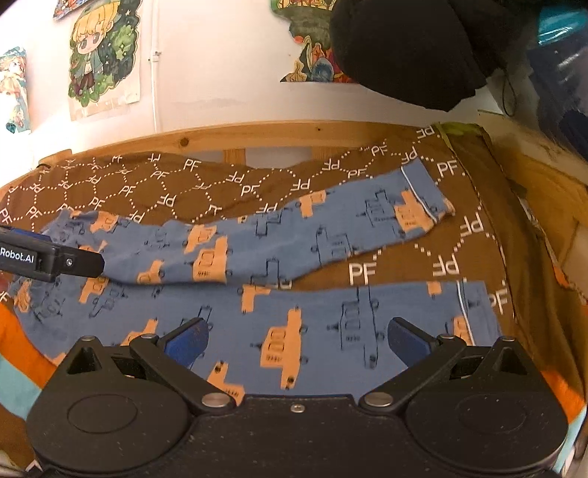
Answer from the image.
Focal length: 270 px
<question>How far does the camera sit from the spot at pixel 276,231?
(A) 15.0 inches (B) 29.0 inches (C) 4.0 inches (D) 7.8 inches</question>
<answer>(A)</answer>
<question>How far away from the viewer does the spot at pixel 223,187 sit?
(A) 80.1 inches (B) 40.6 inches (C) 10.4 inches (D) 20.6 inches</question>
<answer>(D)</answer>
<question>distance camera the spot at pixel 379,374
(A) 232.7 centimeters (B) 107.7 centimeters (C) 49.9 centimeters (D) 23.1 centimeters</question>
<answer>(D)</answer>
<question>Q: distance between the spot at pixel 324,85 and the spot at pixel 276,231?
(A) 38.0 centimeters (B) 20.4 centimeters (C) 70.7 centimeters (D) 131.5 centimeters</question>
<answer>(A)</answer>
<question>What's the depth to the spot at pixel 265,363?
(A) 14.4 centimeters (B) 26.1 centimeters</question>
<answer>(B)</answer>
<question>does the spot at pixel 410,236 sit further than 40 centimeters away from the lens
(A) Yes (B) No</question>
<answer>(B)</answer>
